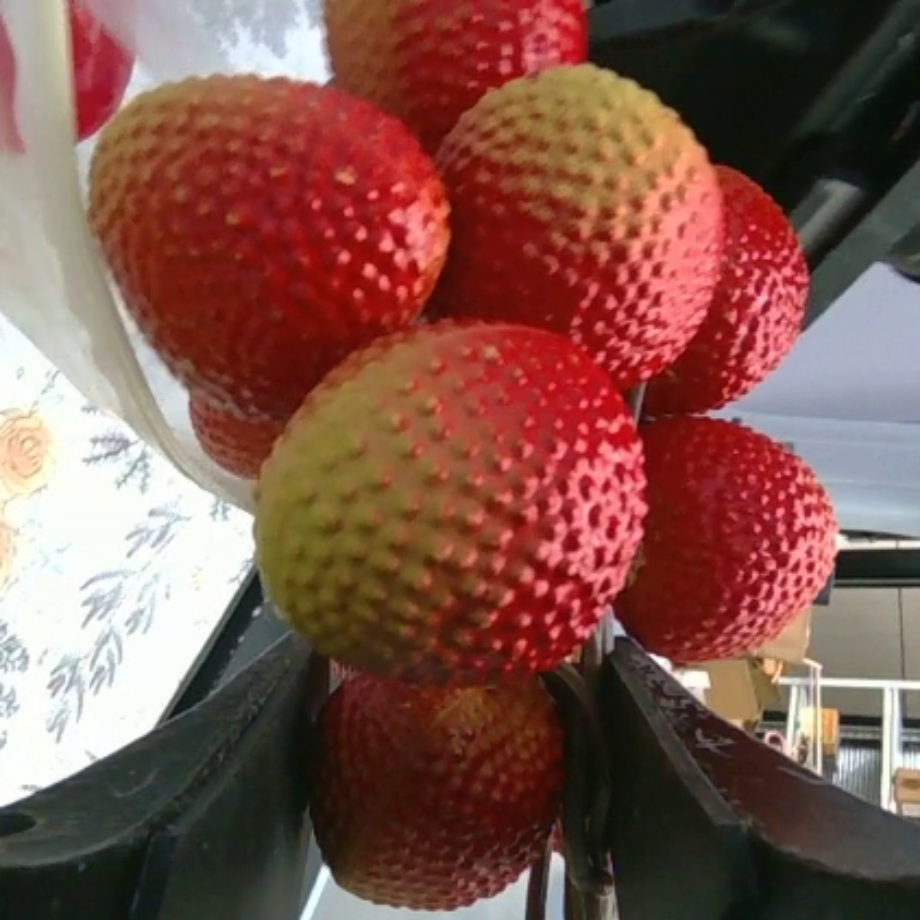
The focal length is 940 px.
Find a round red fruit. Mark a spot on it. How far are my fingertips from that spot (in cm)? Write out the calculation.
Where the fingertips would meet: at (457, 651), depth ≈ 14.9 cm
Round red fruit: at (740, 550), depth ≈ 12.5 cm
Ahead = object depth − fingertip depth = 12.5 − 14.9 = -2.4 cm
Right of the fingertips ≈ 3.8 cm
Down from the fingertips ≈ -1.6 cm
Distance = √(ahead² + right² + down²) = √((-2.4)² + 3.8² + (-1.6)²) = 4.8 cm
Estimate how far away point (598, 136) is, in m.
0.099
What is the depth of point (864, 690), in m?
3.967
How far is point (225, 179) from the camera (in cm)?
9.0
